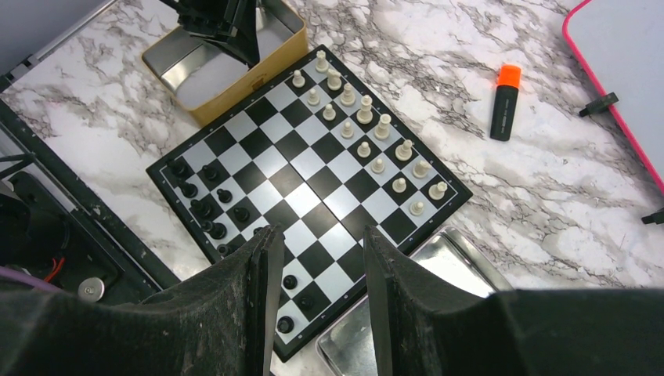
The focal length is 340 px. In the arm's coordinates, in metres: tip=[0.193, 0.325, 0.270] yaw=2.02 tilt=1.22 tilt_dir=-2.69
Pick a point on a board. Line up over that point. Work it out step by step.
Board: at (294, 172)
Spot straight below the gripper: (333, 280)
Gap right in the picture: about -0.047 m
Gap up in the picture: about 0.125 m
Picture right, in the arm's axes = (cos(yaw), sin(yaw)) = (cos(2.02), sin(2.02)) = (-0.434, 0.901)
Picture up, in the arm's axes = (-sin(yaw), cos(yaw)) = (-0.901, -0.434)
Move = gap right * picture right + gap up * picture up = -0.047 * (-0.434, 0.901) + 0.125 * (-0.901, -0.434) = (-0.092, -0.097) m
Goal = tip + move = (0.193, 0.325) + (-0.092, -0.097) = (0.101, 0.228) m
Distance to move = sqrt((-0.092)^2 + (-0.097)^2) = 0.134 m
Lined up before moving (within 0.02 m)? 0.134 >= 0.02, so no
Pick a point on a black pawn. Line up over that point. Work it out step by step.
Black pawn: at (284, 324)
Spot straight below the gripper: (333, 280)
Gap right in the picture: about -0.052 m
Gap up in the picture: about -0.045 m
Picture right, in the arm's axes = (cos(yaw), sin(yaw)) = (cos(2.02), sin(2.02)) = (-0.434, 0.901)
Picture up, in the arm's axes = (-sin(yaw), cos(yaw)) = (-0.901, -0.434)
Move = gap right * picture right + gap up * picture up = -0.052 * (-0.434, 0.901) + (-0.045) * (-0.901, -0.434) = (0.063, -0.027) m
Goal = tip + move = (0.193, 0.325) + (0.063, -0.027) = (0.256, 0.298) m
Distance to move = sqrt(0.063^2 + (-0.027)^2) = 0.069 m
Lined up before moving (within 0.02 m)? 0.069 >= 0.02, so no
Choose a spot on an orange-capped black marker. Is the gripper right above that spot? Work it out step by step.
Orange-capped black marker: at (510, 72)
Spot straight below the gripper: (333, 280)
Gap right in the picture: about 0.236 m
Gap up in the picture: about 0.261 m
Picture right, in the arm's axes = (cos(yaw), sin(yaw)) = (cos(2.02), sin(2.02)) = (-0.434, 0.901)
Picture up, in the arm's axes = (-sin(yaw), cos(yaw)) = (-0.901, -0.434)
Move = gap right * picture right + gap up * picture up = 0.236 * (-0.434, 0.901) + 0.261 * (-0.901, -0.434) = (-0.338, 0.099) m
Goal = tip + move = (0.193, 0.325) + (-0.338, 0.099) = (-0.145, 0.424) m
Distance to move = sqrt((-0.338)^2 + 0.099^2) = 0.352 m
Lined up (within 0.02 m)? 0.352 >= 0.02, so no
